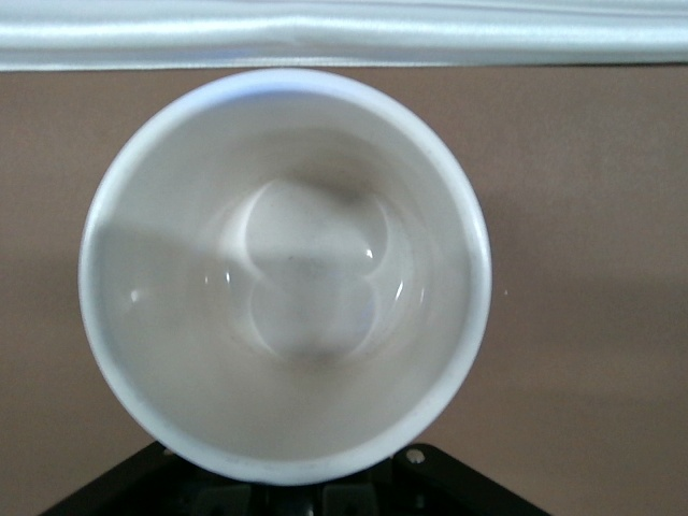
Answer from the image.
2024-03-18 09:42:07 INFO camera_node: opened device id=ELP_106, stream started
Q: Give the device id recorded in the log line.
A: The device id in the log line is ELP_106.
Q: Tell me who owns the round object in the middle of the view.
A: Can't tell from the photo.
Q: 10 centimeters: is the surface at (18,348) farther than that from the camera?
A: yes
Q: Can you tell how far the mug near (285,274) is from the camera?
A: About 17.9 centimeters from the camera.
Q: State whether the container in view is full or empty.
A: Empty.
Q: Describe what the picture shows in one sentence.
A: A round white cup is seen from above against a plain brown surface, with black gripper parts at the bottom edge and a shiny silvery strip along the top.
